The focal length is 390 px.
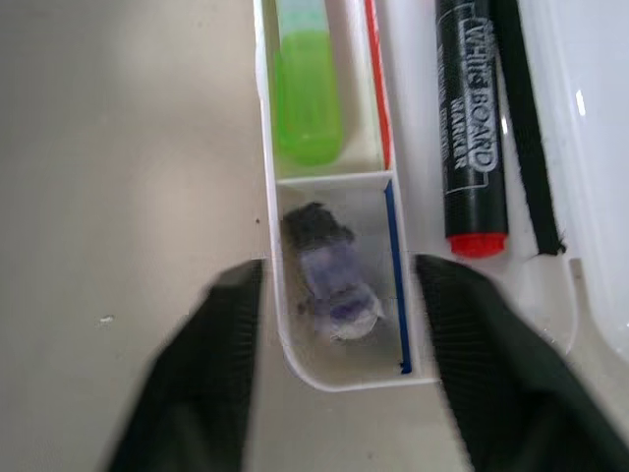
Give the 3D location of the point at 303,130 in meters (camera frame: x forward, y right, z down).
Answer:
(0.115, -0.002, -0.031)

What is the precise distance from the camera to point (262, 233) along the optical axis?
13.3 cm

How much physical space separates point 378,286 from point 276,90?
6.9 cm

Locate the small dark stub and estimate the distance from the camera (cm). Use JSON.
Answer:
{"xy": [330, 276], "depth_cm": 11.5}

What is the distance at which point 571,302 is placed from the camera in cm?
11.8

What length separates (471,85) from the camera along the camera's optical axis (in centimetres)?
12.1

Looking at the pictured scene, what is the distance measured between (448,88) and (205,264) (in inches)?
3.87

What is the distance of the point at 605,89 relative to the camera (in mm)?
113

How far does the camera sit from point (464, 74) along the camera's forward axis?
122mm

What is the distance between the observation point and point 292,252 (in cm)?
12.4

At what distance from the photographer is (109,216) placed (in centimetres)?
13.4

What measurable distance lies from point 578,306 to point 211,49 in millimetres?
152

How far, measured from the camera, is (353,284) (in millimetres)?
115

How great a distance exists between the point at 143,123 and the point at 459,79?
0.357 feet

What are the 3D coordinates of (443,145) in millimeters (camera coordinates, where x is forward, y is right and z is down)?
(127, 44, -30)
